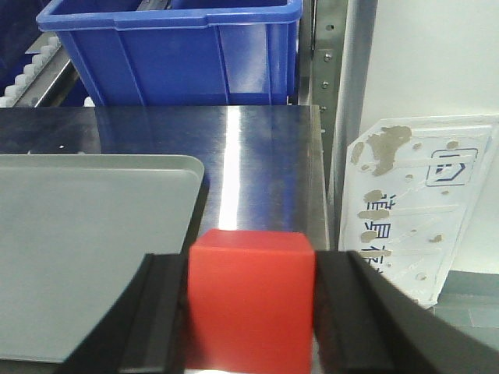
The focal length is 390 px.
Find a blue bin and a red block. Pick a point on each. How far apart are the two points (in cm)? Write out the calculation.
Blue bin: pixel (199, 52), depth ≈ 52.5 cm
Red block: pixel (250, 284), depth ≈ 9.7 cm
Gap across the image ≈ 20.4 cm
Depth gap = 52.5 - 9.7 = 42.8 cm
Distance = sqrt(gap across the image^2 + depth gap^2) = sqrt(20.4^2 + 42.8^2) = 47.4 cm
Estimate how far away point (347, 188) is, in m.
0.90
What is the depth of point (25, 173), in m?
0.47
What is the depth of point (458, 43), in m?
0.67
